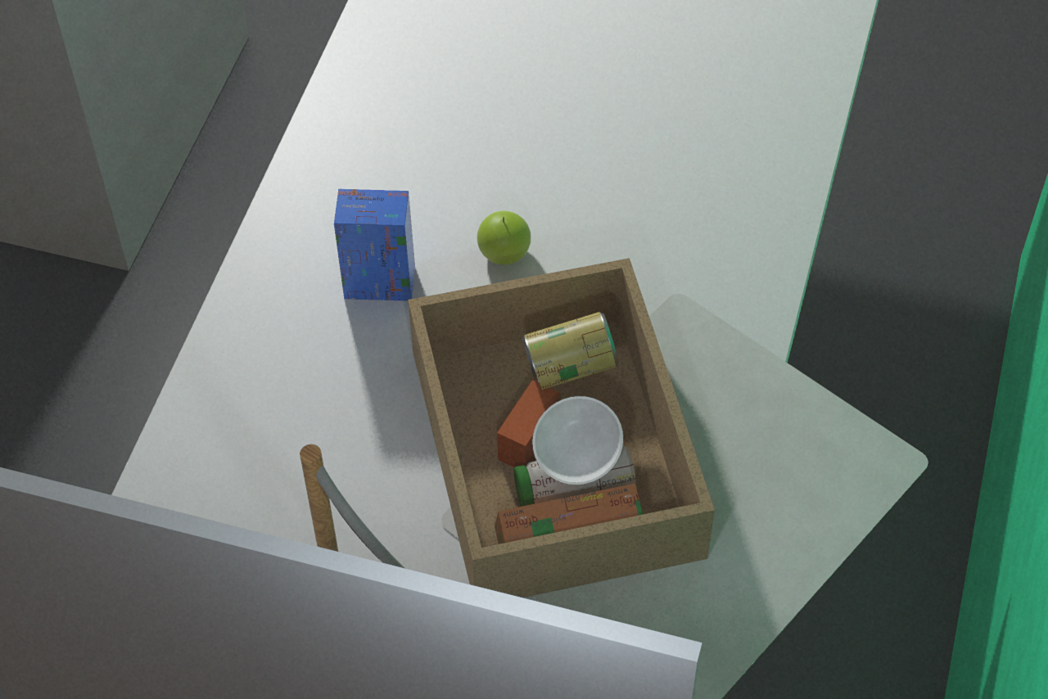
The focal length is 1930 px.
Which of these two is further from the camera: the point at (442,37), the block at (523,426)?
Comparing how far the point at (442,37) and the block at (523,426) are from the camera, the farther is the point at (442,37).
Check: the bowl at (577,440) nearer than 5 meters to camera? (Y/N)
Y.
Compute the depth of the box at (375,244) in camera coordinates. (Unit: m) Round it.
The box at (375,244) appears at a camera distance of 2.6 meters.
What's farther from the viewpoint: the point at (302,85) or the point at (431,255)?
Comparing the point at (302,85) with the point at (431,255), the object at greater depth is the point at (302,85).
